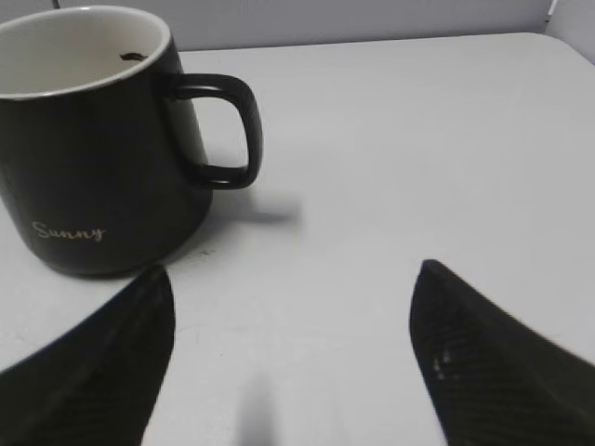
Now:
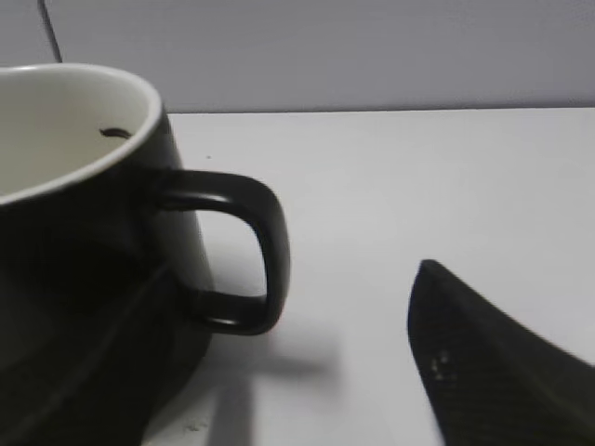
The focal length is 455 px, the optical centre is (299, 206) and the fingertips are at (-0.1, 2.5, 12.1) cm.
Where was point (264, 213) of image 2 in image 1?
[243, 97]
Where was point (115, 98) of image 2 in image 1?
[133, 30]
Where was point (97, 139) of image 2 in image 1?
[118, 62]
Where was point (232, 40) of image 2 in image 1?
out of view
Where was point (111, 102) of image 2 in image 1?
[129, 33]
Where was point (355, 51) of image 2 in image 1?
out of view
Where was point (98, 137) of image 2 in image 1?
[118, 61]
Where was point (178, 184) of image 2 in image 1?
[185, 81]
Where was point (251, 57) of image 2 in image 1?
out of view
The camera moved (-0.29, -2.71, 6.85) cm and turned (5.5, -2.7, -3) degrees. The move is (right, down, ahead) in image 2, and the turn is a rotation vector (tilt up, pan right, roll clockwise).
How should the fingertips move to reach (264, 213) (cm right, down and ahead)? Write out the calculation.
In image 1: (243, 97)
Lens distortion: small
Without the rotation = (243, 97) rotated by (-5.5, 2.7, 3) degrees = (270, 140)
Shift in y = 140 - 213 = -73 px
Pixels from centre = 140 - 206 = -66 px
Depth = (focal length * move down - pixels from centre * move ahead) / shift = (455 * (-2.71) - (-66) * 6.85) / (-73) = (-1233.05 - (-452.1)) / (-73) = -780.95 / (-73) = 10.7 cm
Right of the camera = (x - centre x) * depth / focal length = (264 - 299) * 10.7 / 455 = -0.8 cm
Down from the camera = (y - centre y) * depth / focal length = (213 - 206) * 10.7 / 455 = 0.2 cm
Offset = (right, down, depth) - fingertips = (-0.8, 0.2, 10.7) - (-0.1, 2.5, 12.1) = (-0.7, -2.3, -1.4) cm
If I closed now, would that point be between the fingertips? no
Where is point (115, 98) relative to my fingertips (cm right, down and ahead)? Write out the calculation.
In image 1: (133, 30)
Lens distortion: small
Without the rotation = (133, 30) rotated by (-5.5, 2.7, 3) degrees = (170, 73)
Shift in x = 170 - 115 = 55 px
Pixels from centre = 170 - 299 = -129 px
Depth = (focal length * move right - pixels from centre * move ahead) / shift = (455 * (-0.29) - (-129) * 6.85) / 55 = (-131.95 - (-883.65)) / 55 = 751.7 / 55 = 13.7 cm
Right of the camera = (x - centre x) * depth / focal length = (115 - 299) * 13.7 / 455 = -5.5 cm
Down from the camera = (y - centre y) * depth / focal length = (98 - 206) * 13.7 / 455 = -3.3 cm
Offset = (right, down, depth) - fingertips = (-5.5, -3.3, 13.7) - (-0.1, 2.5, 12.1) = (-5.4, -5.8, 1.6) cm
If I closed now, would that point be between the fingertips? no
